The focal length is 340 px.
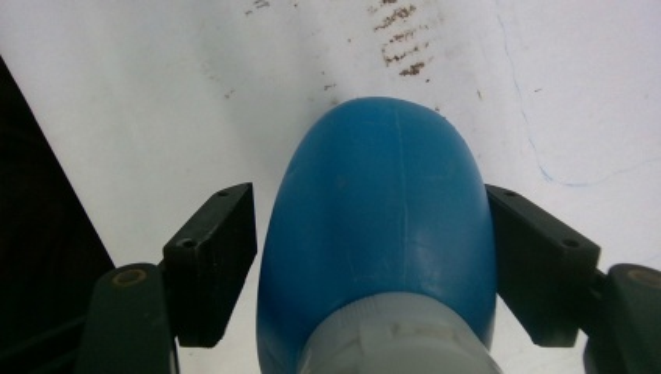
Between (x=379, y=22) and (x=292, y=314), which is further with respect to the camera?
(x=379, y=22)

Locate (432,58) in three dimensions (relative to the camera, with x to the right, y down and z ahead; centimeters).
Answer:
(6.6, -8.2, 21.4)

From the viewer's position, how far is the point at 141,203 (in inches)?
8.94

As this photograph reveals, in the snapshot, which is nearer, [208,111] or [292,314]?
[292,314]

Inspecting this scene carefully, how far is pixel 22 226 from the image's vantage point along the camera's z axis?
0.316 metres

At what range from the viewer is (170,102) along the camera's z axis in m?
0.215

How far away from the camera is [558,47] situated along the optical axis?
8.49 inches

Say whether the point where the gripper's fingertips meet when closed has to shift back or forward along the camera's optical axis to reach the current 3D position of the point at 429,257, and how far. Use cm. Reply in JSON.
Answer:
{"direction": "back", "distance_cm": 4.6}

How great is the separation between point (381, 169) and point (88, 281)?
0.385 meters

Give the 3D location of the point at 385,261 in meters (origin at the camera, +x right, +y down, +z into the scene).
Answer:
(0.011, 0.014, 0.065)

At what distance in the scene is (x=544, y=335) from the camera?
0.251 ft

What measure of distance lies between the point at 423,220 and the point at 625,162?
248mm

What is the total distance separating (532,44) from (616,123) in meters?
0.081

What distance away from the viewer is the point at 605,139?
8.98 inches

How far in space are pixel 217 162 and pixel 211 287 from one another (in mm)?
161

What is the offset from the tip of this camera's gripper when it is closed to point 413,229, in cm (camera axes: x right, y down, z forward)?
(0.8, 0.0, -4.4)

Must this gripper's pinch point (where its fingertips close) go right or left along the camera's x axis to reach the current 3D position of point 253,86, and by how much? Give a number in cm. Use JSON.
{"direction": "left", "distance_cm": 5.7}

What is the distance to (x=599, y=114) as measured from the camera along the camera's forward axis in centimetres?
22.5

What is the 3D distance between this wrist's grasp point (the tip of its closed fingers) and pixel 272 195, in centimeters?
12.5

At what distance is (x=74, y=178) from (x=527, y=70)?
30.6 cm

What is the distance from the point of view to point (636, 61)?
0.219 m

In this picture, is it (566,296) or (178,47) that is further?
(178,47)

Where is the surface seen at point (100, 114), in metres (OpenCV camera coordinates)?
(-0.146, -0.047, 0.215)

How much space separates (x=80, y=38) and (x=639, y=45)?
1.159 ft

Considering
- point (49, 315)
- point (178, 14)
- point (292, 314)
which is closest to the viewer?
point (292, 314)

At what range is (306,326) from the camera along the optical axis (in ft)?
0.208

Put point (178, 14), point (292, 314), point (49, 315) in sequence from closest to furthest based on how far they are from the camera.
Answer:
point (292, 314) → point (178, 14) → point (49, 315)
